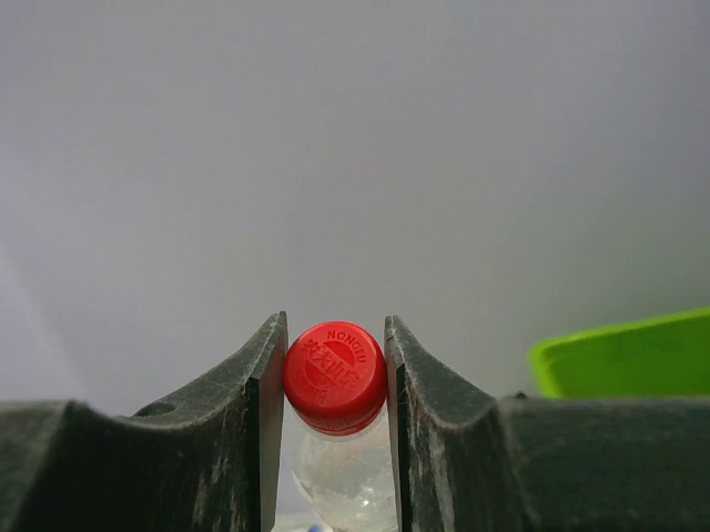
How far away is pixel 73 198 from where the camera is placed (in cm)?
71.7

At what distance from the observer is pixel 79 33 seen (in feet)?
1.974

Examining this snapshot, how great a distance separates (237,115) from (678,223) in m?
0.634

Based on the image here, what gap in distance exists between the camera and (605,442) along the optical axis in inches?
1.26

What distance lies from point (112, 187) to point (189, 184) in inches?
5.43

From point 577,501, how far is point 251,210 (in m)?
0.682

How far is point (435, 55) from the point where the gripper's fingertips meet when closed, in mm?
527

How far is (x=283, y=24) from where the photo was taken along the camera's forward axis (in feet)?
1.866

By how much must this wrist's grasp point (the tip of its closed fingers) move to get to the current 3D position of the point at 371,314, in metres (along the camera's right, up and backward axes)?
(0.027, -0.055, -0.575)

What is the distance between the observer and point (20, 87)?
64.5cm

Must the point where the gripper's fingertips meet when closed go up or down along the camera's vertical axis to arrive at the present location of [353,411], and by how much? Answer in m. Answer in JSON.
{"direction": "down", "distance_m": 0.020}

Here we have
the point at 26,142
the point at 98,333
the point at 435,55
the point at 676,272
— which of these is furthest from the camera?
the point at 98,333

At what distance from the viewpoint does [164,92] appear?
622mm

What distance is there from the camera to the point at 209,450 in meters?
0.064

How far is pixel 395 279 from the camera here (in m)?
0.697

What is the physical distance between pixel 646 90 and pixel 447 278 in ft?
1.179

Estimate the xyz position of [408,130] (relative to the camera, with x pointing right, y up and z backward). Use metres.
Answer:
(0.071, 0.196, -0.611)

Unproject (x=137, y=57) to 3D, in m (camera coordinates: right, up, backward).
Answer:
(-0.311, 0.298, -0.604)

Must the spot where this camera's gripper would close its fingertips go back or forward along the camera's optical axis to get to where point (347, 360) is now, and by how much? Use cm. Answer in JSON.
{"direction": "back", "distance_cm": 2.3}

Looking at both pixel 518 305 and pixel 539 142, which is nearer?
pixel 539 142

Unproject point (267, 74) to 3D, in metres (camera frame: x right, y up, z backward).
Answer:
(-0.125, 0.269, -0.599)

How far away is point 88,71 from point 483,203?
1.982ft

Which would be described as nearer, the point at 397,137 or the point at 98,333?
the point at 397,137

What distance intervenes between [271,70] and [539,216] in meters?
0.431

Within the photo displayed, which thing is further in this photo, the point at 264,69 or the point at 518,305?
the point at 518,305

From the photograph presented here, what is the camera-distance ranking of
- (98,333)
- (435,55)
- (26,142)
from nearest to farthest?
(435,55) → (26,142) → (98,333)

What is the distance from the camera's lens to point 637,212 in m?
0.596
